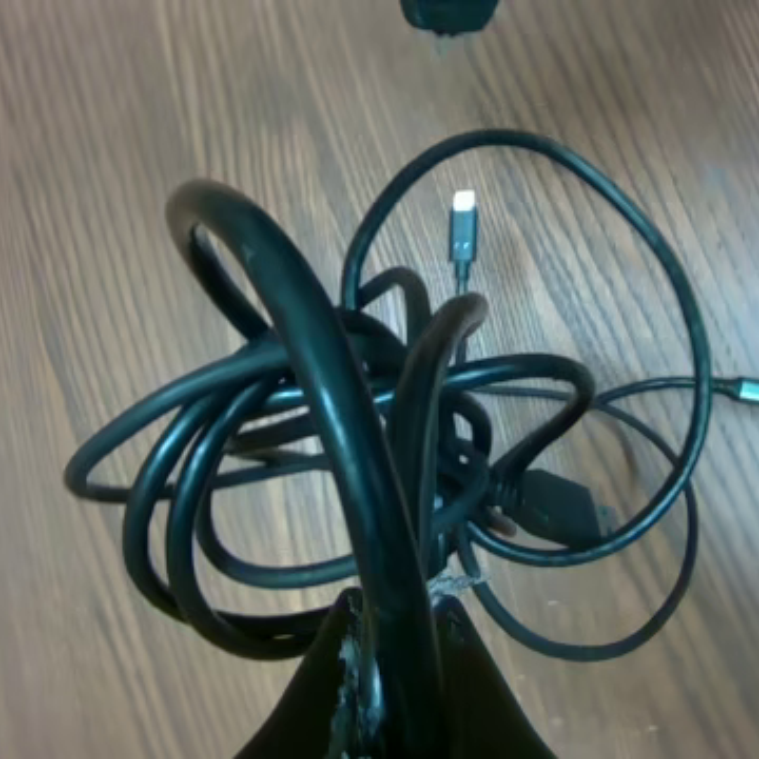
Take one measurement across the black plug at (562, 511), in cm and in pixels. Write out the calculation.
Physical span ≈ 4.3 cm
Edge pixels: (522, 496), (609, 528)
Span in the image = sqrt((609 - 522)^2 + (528 - 496)^2) = 93 px
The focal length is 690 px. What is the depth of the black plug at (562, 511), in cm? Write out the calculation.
Depth = focal length * physical span / span in the image = 690 * 4.3 / 93 = 31.9 cm
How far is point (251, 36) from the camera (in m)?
0.381
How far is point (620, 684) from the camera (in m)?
0.311
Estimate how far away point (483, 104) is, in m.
0.344
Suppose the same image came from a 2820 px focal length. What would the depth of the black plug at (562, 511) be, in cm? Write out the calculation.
Depth = focal length * physical span / span in the image = 2820 * 4.3 / 93 = 130.4 cm
